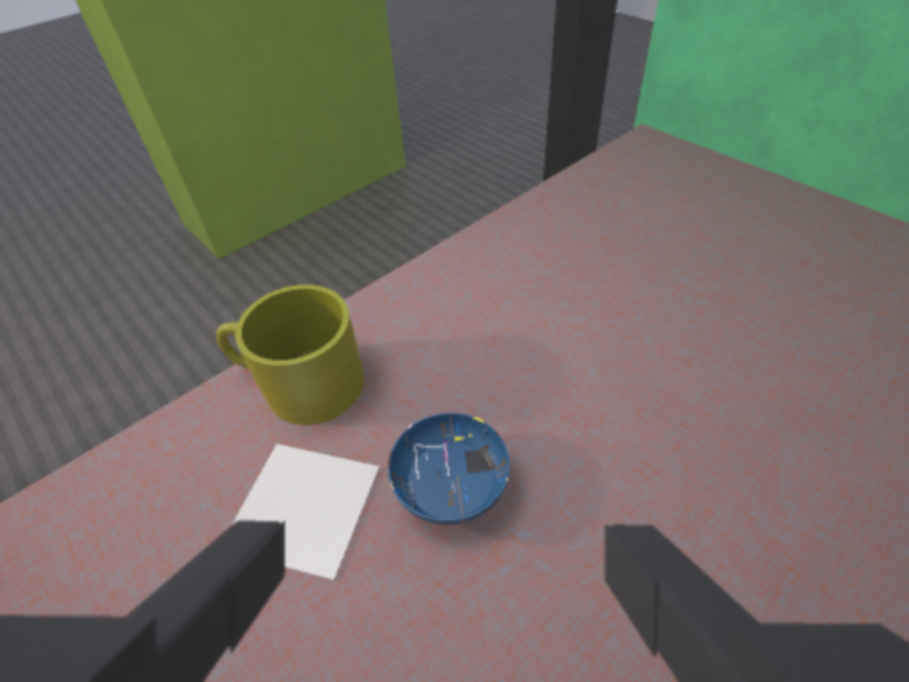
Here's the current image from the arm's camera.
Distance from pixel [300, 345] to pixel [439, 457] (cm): 19
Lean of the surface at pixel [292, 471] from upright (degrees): 90
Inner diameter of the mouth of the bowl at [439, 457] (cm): 9
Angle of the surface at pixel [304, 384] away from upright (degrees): 1
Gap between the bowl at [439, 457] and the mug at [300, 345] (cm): 7
